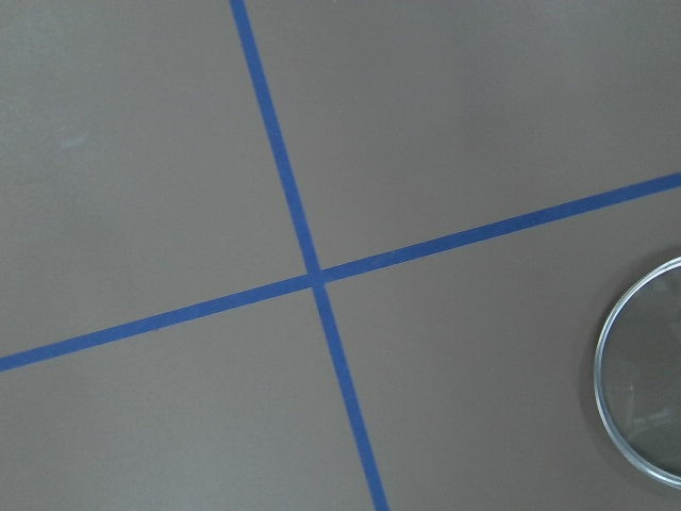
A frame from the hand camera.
Operator: distance camera the spot at pixel (206, 393)
I need it in mm.
Robot: 363 mm.
Operator: Work out how far the spot at pixel (355, 343) is from the camera's viewpoint. I need it in mm.
Robot: 359 mm.
Operator: Any idea how far the spot at pixel (206, 393) is from the spot at pixel (354, 475), in mm?
Robot: 124 mm.
Operator: the depth at the spot at pixel (354, 475), in mm?
Robot: 364 mm.
Operator: please estimate depth for the spot at pixel (178, 390)
I need it in mm.
Robot: 363 mm.
Operator: i need the depth for the spot at pixel (325, 416)
I need it in mm.
Robot: 362 mm.
Operator: Estimate how far the spot at pixel (371, 129) lies from the spot at pixel (178, 390) in the physical scene. I need it in mm.
Robot: 236 mm.
